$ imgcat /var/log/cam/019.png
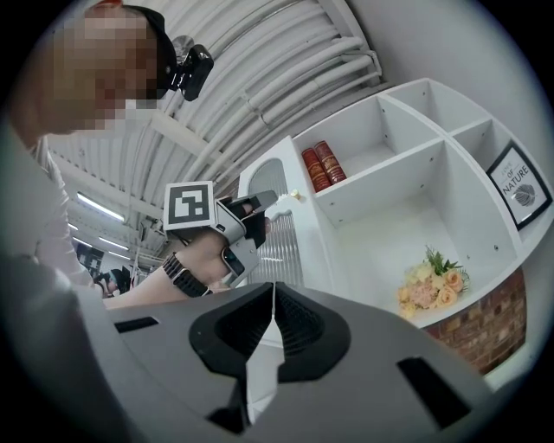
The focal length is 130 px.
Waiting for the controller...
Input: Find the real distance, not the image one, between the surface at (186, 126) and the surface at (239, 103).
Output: 650mm
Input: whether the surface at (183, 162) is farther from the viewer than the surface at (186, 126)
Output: yes
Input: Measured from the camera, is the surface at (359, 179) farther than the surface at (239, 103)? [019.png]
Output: no
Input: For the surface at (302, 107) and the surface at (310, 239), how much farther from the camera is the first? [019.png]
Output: 538mm
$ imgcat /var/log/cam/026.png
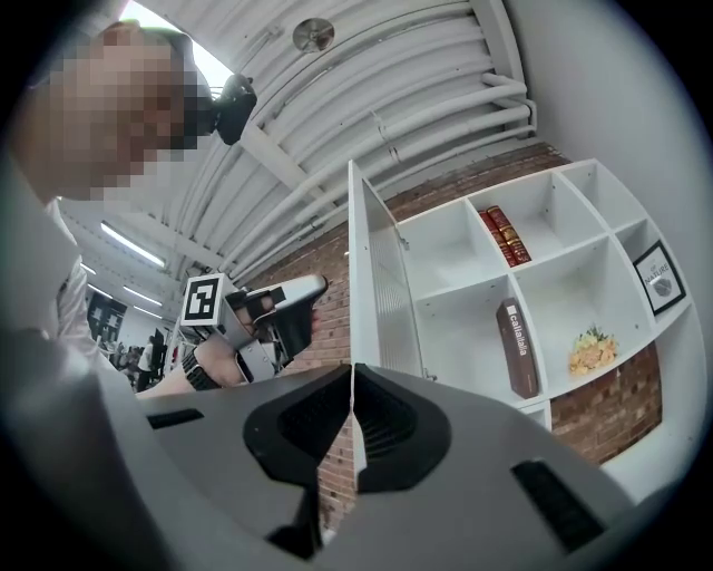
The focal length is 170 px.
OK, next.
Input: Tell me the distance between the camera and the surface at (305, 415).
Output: 64mm
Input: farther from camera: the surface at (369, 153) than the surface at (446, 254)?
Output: yes
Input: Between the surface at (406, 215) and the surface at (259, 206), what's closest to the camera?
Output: the surface at (406, 215)
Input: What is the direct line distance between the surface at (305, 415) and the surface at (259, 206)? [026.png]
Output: 2014mm
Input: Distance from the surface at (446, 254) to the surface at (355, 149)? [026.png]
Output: 797mm
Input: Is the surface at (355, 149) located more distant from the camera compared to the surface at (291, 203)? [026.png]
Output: no
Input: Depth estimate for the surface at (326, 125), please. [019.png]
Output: 427mm
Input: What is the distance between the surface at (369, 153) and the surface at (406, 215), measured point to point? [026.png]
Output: 490mm
